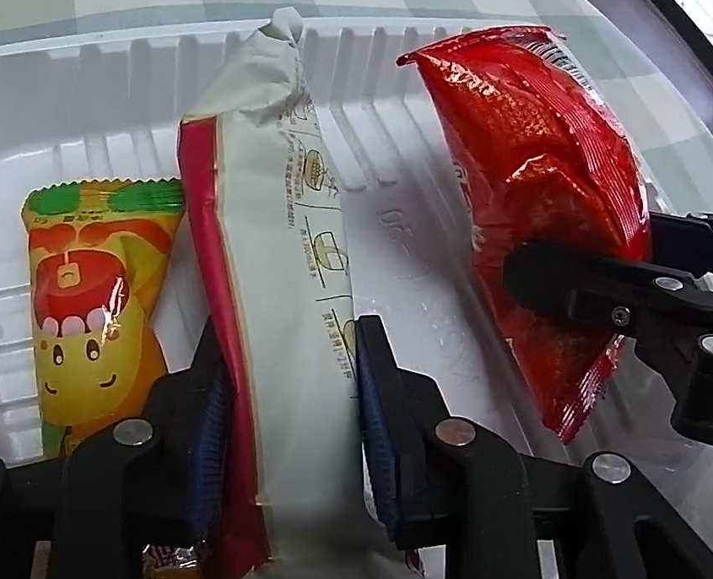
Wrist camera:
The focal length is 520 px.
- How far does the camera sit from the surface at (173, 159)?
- 164 mm.
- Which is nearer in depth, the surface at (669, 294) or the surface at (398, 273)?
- The surface at (669, 294).
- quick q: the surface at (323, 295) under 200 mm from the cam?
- Yep.
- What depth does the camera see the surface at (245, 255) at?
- 109 mm.
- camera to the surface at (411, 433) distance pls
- 86 mm.
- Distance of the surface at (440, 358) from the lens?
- 174 mm.
